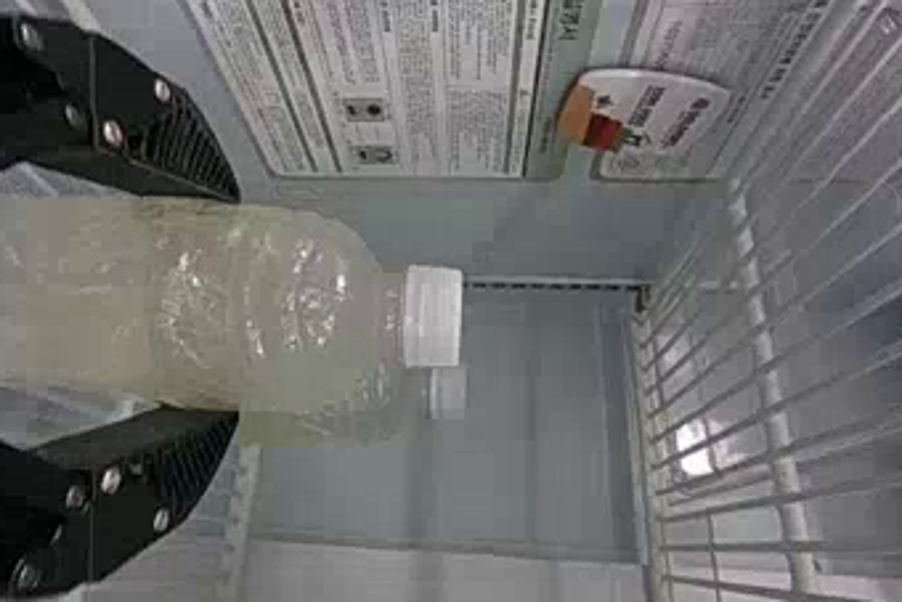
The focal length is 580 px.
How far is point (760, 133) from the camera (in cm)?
25.0
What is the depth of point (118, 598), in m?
0.264
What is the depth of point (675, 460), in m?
0.335
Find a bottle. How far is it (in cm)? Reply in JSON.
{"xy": [189, 303], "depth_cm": 16.3}
